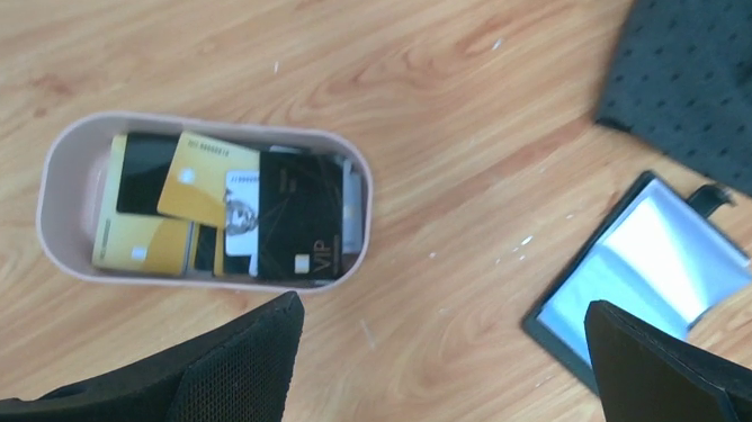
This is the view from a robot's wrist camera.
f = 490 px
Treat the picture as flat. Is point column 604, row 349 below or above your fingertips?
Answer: below
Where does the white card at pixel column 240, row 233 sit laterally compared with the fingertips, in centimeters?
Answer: left by 13.3 cm
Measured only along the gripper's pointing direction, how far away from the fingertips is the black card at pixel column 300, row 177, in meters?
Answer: 0.156 m
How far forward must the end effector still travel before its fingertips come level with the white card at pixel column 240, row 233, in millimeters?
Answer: 120 mm
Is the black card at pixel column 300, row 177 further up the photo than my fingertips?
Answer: yes
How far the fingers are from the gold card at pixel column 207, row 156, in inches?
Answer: 9.2 in
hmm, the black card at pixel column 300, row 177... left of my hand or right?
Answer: left
